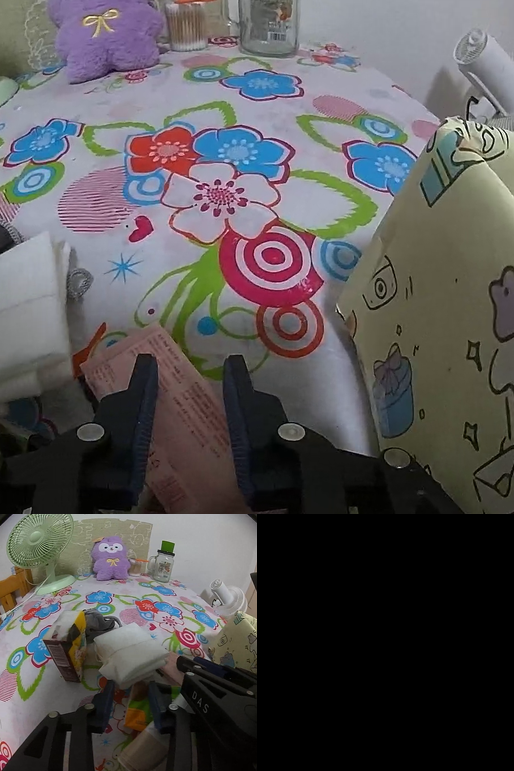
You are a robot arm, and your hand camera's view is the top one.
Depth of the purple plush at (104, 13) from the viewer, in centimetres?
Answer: 31.1cm.
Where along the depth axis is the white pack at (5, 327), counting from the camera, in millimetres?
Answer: 102mm.
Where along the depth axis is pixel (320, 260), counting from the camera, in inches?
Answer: 6.9in.
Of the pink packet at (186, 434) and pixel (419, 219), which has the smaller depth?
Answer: Pixel (419, 219).
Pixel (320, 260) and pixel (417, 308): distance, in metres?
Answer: 0.089m.
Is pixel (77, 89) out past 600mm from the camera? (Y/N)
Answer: N.
